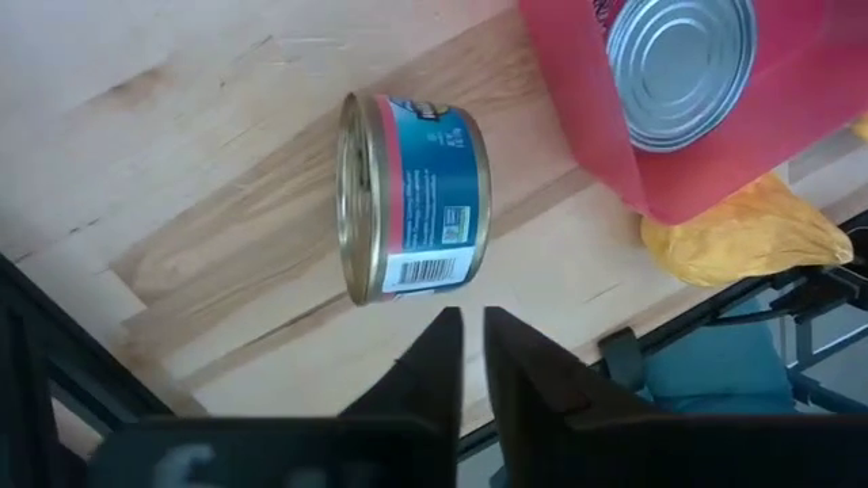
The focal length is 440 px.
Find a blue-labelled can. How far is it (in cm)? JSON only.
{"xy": [408, 197], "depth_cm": 14.6}
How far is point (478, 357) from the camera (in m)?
0.284
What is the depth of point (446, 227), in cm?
15.3
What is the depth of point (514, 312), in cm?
27.7
